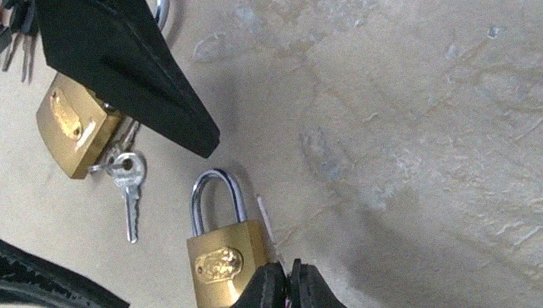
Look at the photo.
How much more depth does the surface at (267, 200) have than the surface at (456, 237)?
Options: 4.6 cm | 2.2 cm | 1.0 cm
4.6 cm
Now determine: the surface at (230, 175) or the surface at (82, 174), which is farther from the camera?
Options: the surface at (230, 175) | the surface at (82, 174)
the surface at (82, 174)
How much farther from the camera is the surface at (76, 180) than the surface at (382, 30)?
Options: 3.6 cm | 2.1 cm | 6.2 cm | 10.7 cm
10.7 cm
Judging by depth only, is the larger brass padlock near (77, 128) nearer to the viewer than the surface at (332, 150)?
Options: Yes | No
No
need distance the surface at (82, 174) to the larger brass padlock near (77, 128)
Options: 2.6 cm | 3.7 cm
2.6 cm
